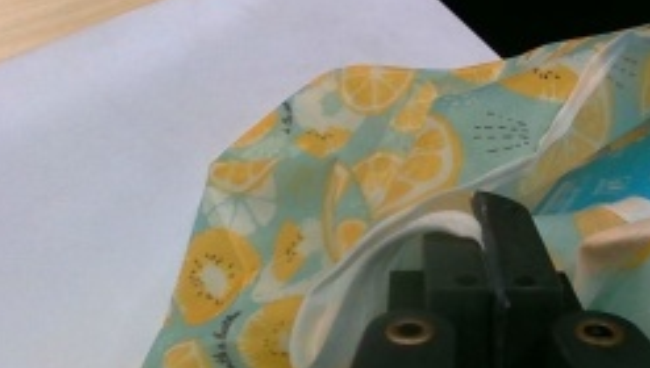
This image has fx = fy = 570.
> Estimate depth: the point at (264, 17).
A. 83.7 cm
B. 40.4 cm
B
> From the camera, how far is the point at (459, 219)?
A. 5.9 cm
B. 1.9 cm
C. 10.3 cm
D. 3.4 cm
C
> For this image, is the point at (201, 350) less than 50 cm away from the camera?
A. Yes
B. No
A
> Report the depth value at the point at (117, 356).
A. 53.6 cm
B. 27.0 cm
B
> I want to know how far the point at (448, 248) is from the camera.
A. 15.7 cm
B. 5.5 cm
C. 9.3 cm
C
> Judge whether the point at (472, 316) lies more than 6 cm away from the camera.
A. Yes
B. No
A
